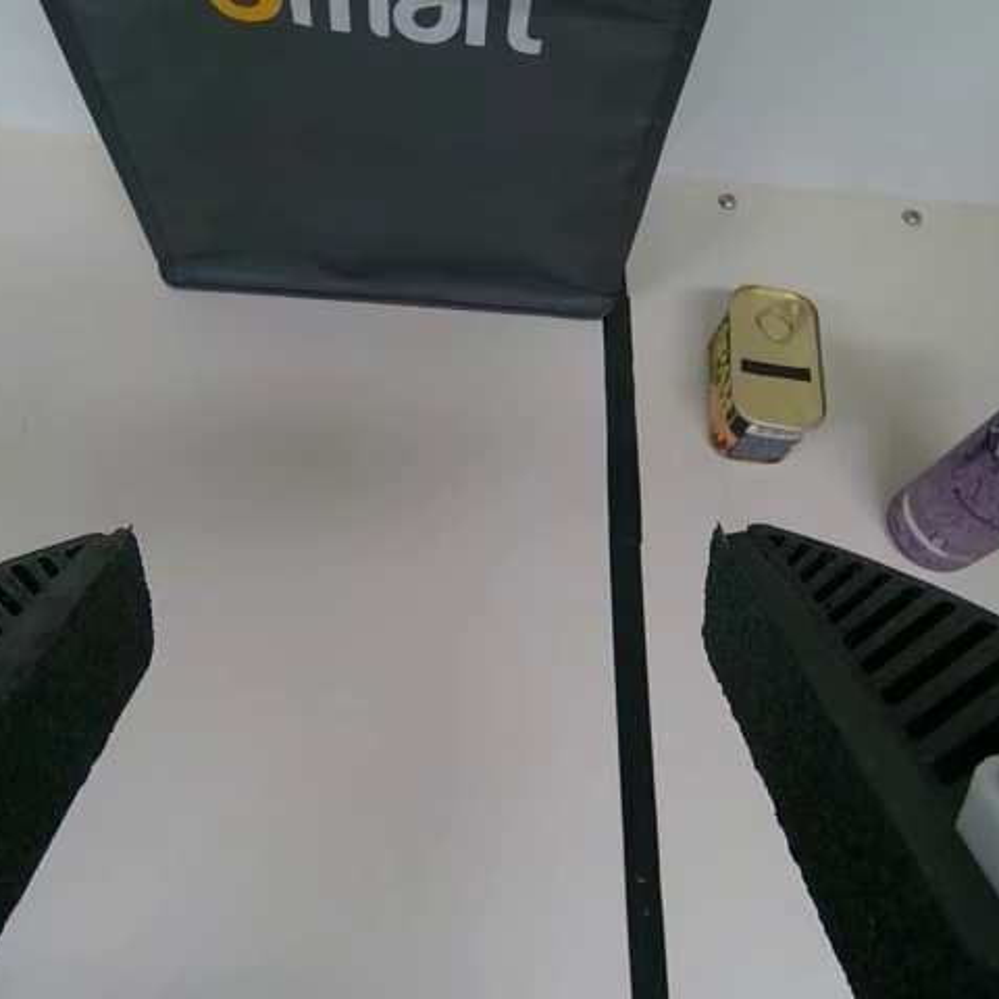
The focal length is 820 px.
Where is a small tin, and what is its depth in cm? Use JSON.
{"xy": [769, 400], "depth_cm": 47.2}
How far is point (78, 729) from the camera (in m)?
0.093
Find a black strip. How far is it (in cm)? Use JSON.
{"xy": [621, 417], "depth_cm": 51.3}
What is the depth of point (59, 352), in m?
0.503
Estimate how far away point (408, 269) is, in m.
0.515
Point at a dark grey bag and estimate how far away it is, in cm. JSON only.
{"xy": [390, 150], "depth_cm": 43.3}
